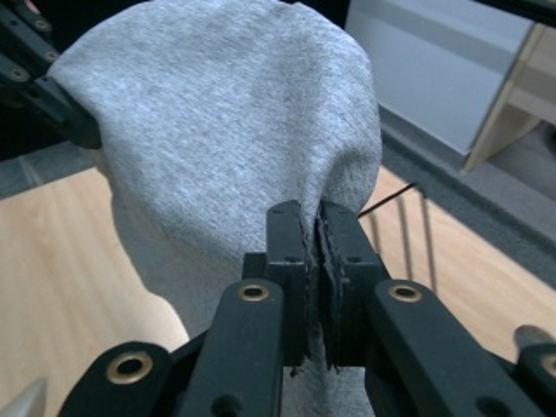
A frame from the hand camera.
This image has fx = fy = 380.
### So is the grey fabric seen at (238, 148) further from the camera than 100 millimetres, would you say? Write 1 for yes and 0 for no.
1

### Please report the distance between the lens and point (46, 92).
188 millimetres

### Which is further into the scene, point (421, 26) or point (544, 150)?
point (544, 150)

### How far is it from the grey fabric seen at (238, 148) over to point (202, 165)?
17 millimetres

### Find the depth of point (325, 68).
121 millimetres

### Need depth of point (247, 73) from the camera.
155 millimetres

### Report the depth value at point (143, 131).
167 millimetres

